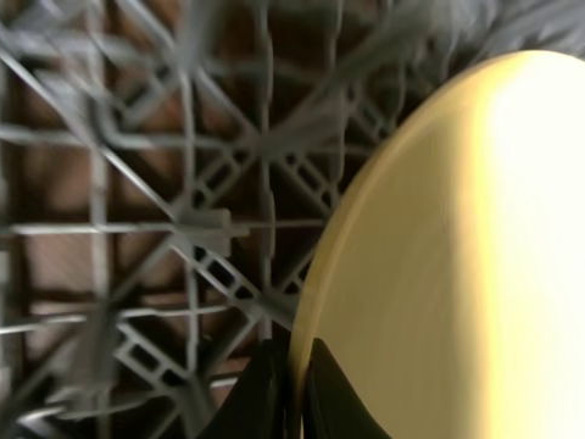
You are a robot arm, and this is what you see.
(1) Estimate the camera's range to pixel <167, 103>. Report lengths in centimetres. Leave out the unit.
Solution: 18.0
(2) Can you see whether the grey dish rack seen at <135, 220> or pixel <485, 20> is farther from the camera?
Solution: pixel <485, 20>
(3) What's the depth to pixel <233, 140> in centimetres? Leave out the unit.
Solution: 19.2
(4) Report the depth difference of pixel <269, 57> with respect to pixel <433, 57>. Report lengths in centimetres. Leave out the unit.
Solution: -3.7
